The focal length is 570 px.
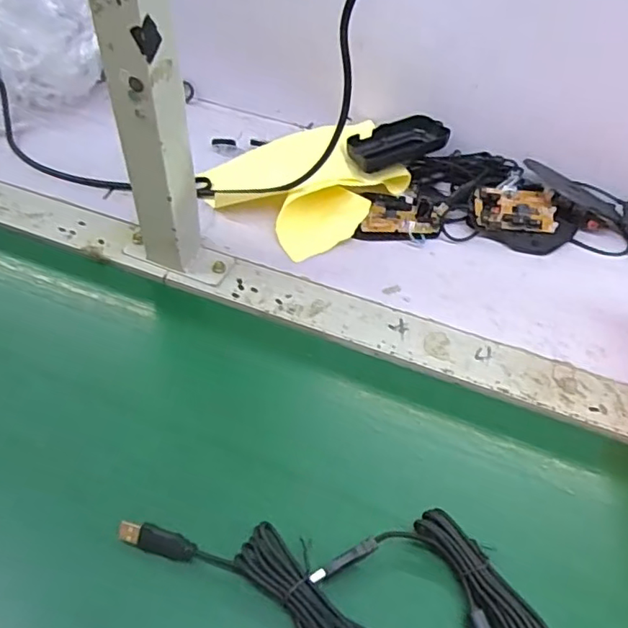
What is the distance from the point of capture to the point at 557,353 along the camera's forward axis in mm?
470

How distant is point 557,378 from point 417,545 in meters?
0.183

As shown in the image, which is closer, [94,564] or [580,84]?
[94,564]

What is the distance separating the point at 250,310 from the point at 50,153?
33.9 cm

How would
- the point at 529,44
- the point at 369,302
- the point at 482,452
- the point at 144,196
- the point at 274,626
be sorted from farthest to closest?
1. the point at 529,44
2. the point at 369,302
3. the point at 144,196
4. the point at 482,452
5. the point at 274,626

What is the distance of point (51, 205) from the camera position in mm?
548

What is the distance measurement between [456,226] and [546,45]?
207 millimetres

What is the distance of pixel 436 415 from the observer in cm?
42.4

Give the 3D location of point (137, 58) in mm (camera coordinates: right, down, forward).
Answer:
(-112, -162, 360)

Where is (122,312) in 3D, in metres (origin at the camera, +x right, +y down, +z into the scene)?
(-0.160, -0.001, 0.472)

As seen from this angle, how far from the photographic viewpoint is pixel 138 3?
0.333 metres

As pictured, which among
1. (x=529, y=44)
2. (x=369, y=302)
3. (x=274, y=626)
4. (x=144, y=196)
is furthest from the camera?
(x=529, y=44)

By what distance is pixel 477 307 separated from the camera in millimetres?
493

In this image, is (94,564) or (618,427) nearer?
(94,564)

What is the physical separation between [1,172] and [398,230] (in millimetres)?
405

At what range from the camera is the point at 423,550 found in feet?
1.178

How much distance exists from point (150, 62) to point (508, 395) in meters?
0.348

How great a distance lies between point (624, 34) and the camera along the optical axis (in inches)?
22.29

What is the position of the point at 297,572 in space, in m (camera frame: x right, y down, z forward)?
(-0.010, 0.149, 0.326)

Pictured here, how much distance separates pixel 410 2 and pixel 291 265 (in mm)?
277

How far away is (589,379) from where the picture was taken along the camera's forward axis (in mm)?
452

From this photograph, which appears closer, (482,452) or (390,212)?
(482,452)

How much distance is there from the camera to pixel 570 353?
0.469m
